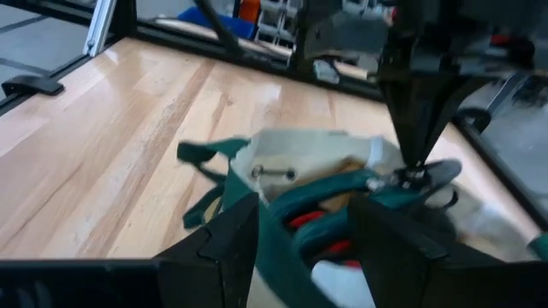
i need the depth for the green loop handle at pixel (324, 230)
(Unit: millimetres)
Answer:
139 mm.
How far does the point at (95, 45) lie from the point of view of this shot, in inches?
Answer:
18.0 in.
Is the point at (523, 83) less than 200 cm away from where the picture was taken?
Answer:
Nope.
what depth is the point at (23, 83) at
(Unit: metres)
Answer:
0.346 m.
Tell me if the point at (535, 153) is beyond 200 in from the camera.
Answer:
Nope.
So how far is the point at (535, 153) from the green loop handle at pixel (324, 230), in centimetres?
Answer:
361.1 cm.
